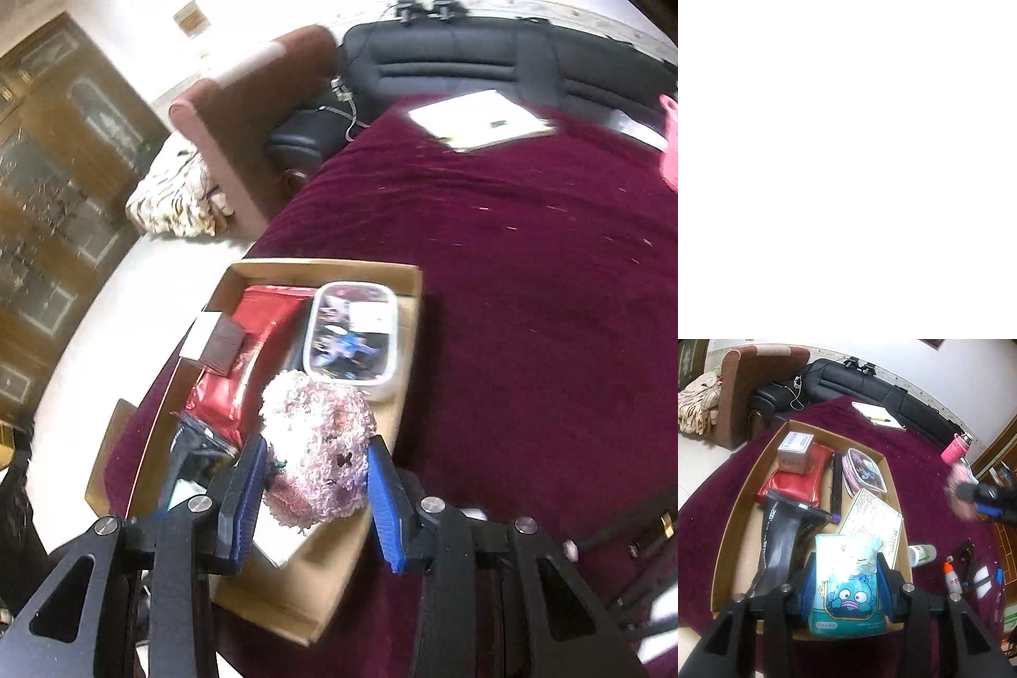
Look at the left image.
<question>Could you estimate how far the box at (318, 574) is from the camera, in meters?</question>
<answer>about 0.189 m</answer>
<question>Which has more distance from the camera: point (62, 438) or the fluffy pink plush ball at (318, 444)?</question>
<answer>point (62, 438)</answer>
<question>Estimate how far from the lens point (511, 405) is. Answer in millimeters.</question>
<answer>about 212 mm</answer>
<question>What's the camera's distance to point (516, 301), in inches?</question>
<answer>about 9.8 in</answer>
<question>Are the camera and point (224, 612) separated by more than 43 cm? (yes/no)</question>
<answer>no</answer>
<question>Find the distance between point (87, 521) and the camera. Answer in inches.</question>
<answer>about 45.1 in</answer>
